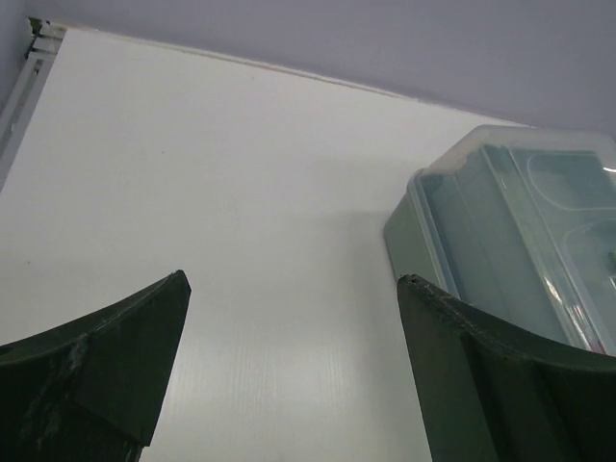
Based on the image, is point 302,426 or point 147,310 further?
point 302,426

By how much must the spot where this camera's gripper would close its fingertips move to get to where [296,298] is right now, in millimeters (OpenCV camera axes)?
(-10, 56, 298)

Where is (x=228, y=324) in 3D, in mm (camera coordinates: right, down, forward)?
(-90, 98, 413)

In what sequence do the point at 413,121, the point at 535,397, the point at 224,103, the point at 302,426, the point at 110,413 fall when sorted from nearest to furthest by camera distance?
the point at 535,397 < the point at 110,413 < the point at 302,426 < the point at 224,103 < the point at 413,121

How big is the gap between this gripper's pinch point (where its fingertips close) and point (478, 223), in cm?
27.3

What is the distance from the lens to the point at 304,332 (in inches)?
16.99

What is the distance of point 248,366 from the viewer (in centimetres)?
40.0

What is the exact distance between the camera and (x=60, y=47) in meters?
0.53

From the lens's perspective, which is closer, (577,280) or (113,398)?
(113,398)

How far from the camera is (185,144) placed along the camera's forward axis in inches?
19.78

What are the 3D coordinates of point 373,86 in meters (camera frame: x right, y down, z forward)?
(0.113, -0.267, 0.670)

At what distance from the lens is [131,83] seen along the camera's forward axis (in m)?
0.52

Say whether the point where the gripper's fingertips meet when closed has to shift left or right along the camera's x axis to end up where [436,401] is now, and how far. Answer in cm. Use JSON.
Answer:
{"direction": "right", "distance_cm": 4.3}

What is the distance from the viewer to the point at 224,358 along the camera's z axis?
1.302 ft

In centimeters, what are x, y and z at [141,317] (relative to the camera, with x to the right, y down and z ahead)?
(-4.9, 2.3, 10.7)

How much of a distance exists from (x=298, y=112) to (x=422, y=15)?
23.0 centimetres

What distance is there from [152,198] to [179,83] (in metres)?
0.20

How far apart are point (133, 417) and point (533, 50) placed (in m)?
0.74

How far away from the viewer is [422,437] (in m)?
0.42

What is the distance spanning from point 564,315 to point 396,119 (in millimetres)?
443

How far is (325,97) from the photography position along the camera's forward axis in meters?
0.62

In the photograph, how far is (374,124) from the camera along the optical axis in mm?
620

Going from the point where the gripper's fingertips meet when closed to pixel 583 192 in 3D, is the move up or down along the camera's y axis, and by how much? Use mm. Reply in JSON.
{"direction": "up", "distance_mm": 62}

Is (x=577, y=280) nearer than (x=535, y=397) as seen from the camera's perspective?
No

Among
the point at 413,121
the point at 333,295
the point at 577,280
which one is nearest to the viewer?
the point at 577,280

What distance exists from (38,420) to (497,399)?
8.6 centimetres

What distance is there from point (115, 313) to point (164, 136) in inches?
17.75
